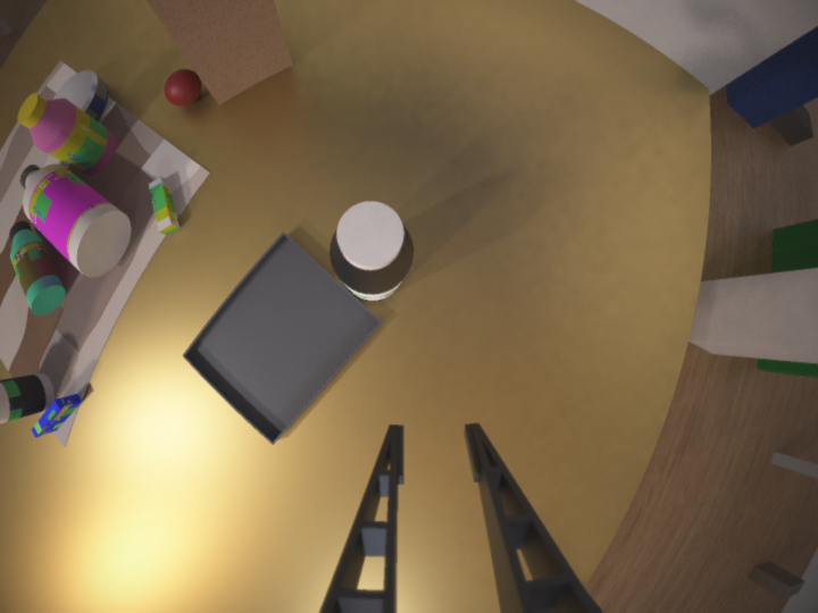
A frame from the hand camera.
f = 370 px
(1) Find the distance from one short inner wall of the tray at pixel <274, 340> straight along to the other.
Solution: ~0.138 metres
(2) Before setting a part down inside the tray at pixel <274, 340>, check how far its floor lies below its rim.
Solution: ~0.011 metres
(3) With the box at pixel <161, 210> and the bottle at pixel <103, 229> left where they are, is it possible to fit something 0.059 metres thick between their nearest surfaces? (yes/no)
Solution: no
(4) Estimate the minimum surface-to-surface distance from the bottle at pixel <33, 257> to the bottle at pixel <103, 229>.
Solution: ~0.015 metres
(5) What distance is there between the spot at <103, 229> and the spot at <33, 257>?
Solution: ~0.122 metres
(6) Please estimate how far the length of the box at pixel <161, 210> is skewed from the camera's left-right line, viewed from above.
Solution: ~67°
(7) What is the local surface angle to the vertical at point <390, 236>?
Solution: ~90°
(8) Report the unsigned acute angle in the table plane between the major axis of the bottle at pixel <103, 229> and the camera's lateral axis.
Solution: ~31°
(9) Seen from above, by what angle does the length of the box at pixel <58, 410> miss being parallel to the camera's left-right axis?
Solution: ~36°
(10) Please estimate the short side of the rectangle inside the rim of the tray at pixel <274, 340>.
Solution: ~0.108 metres
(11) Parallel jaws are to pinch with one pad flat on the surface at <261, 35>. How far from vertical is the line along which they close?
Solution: ~90°
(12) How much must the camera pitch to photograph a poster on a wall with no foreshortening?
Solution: ~85°
